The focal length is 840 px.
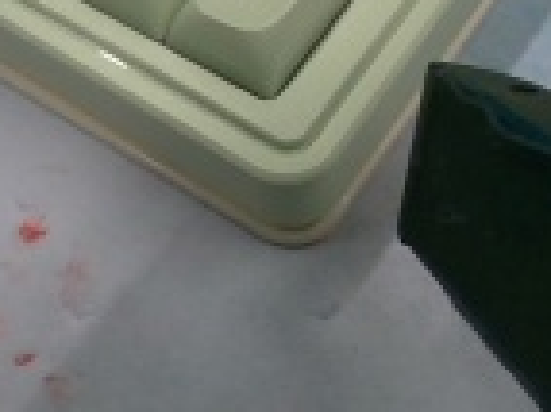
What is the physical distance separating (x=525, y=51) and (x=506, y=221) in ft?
0.178

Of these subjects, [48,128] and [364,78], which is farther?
[48,128]

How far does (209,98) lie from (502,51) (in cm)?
5.1

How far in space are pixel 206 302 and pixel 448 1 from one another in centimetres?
5.4

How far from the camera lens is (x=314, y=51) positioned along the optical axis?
119 mm

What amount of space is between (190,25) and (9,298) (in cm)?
5.2

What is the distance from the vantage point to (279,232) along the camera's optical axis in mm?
126

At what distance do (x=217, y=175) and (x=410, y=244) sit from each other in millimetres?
27

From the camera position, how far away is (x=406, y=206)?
4.61 inches

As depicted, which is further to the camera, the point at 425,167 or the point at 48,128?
the point at 48,128

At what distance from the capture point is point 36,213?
0.134 metres

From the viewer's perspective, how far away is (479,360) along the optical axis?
0.123 metres

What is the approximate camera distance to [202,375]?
0.403 ft

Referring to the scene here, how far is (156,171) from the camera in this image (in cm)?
13.3

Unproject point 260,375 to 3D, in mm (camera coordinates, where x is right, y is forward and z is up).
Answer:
(-3, 123, -24)

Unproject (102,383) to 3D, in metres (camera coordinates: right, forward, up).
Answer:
(-0.026, 0.123, -0.026)

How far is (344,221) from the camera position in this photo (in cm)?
13.1

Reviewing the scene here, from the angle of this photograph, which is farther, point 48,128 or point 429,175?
point 48,128

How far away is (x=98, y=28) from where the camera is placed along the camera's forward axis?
0.390 feet

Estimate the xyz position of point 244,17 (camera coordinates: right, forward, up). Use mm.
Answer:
(-4, 111, 25)
